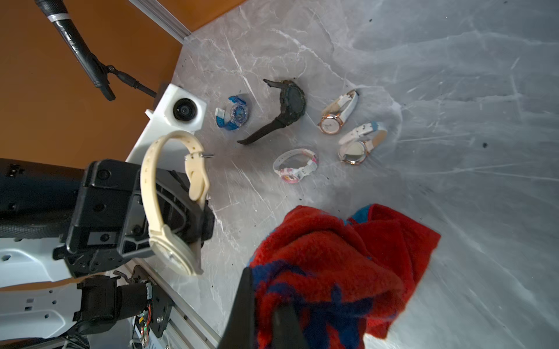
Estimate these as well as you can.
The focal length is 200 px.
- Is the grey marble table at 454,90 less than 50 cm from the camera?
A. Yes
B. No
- A. Yes
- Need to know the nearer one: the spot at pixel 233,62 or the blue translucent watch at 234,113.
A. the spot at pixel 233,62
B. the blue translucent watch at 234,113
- B. the blue translucent watch at 234,113
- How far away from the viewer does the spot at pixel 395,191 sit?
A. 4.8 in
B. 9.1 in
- B. 9.1 in
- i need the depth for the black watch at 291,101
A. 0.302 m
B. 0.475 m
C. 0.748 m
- A. 0.302 m
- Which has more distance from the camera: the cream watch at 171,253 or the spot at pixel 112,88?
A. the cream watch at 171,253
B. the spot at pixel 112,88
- B. the spot at pixel 112,88
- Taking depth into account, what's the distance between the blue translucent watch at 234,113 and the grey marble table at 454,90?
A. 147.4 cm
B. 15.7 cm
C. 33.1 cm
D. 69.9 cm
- C. 33.1 cm
